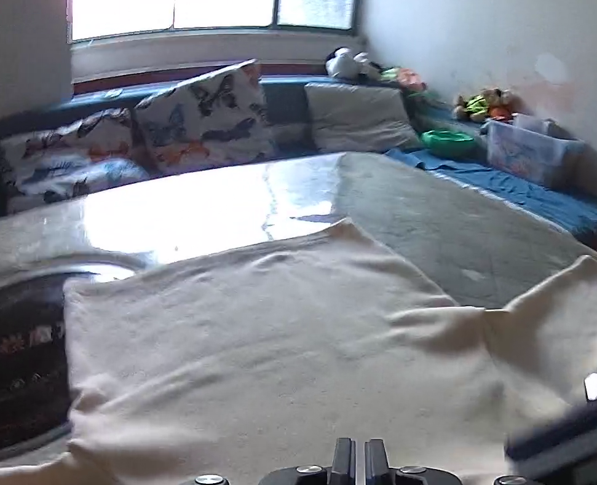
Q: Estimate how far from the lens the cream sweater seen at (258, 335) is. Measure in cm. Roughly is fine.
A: Roughly 30 cm.
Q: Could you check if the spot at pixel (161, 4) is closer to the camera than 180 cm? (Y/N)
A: N.
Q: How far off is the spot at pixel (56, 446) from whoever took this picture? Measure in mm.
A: Roughly 212 mm.
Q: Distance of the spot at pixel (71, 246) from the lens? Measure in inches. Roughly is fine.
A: Roughly 18 in.
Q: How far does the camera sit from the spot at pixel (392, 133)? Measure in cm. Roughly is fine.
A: Roughly 235 cm.
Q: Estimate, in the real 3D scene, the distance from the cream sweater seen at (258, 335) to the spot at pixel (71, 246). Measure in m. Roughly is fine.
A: Roughly 0.28 m.
